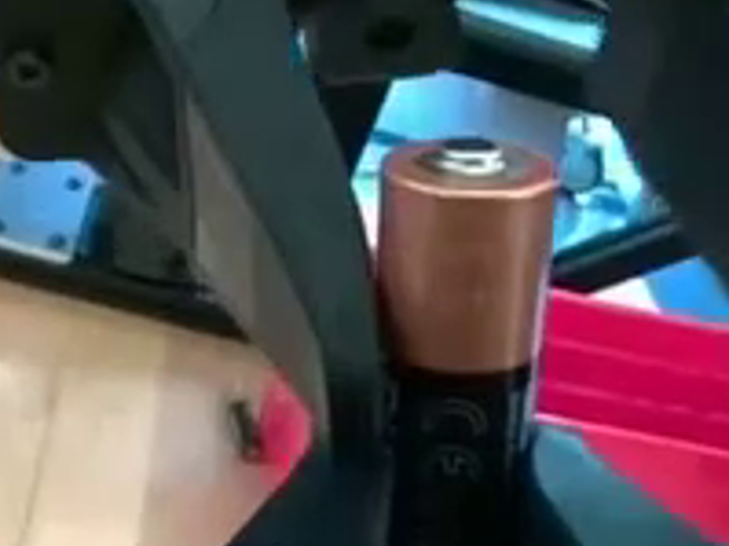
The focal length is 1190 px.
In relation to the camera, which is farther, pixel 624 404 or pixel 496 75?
pixel 496 75

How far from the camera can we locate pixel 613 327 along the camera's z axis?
0.589 m

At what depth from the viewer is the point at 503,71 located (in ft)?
3.107

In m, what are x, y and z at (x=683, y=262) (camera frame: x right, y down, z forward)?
(0.160, -0.006, 0.609)

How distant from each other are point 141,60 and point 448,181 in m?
0.051

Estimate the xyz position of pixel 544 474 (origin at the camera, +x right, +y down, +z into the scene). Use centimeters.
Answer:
(1.4, 1.6, 9.3)

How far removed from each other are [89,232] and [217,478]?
152mm

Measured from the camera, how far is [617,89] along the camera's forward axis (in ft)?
0.548

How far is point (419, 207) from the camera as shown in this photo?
3.97 inches

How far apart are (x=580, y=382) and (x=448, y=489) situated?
1.661 feet

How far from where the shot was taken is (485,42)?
0.934m

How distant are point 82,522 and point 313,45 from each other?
0.353m

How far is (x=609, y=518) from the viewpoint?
0.085 metres

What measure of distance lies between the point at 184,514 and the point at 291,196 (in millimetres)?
417

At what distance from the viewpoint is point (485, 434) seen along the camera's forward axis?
0.337 feet

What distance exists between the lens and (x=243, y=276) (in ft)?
0.394

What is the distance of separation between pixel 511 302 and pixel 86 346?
484mm

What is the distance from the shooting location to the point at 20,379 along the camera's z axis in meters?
0.529

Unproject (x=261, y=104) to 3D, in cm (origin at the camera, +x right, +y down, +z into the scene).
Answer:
(-1.0, -1.6, 11.2)
